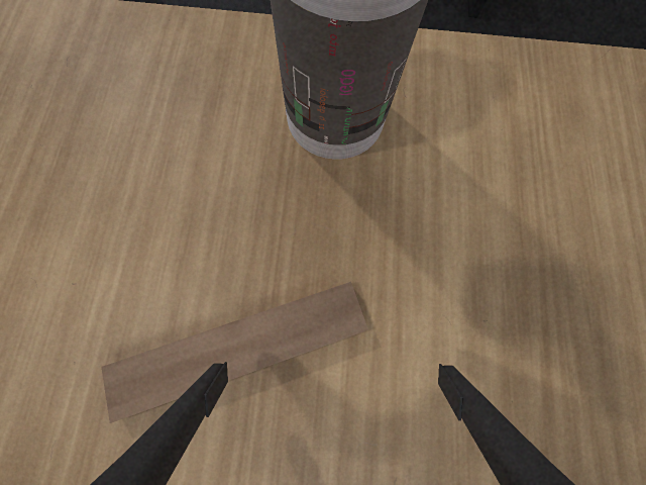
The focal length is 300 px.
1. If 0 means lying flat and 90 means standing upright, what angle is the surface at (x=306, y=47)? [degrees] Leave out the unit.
90
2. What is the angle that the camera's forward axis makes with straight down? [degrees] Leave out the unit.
15
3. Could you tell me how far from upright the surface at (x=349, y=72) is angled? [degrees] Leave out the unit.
0
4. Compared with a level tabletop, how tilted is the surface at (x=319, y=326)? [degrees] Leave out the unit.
0
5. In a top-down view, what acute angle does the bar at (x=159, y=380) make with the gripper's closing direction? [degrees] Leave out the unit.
19
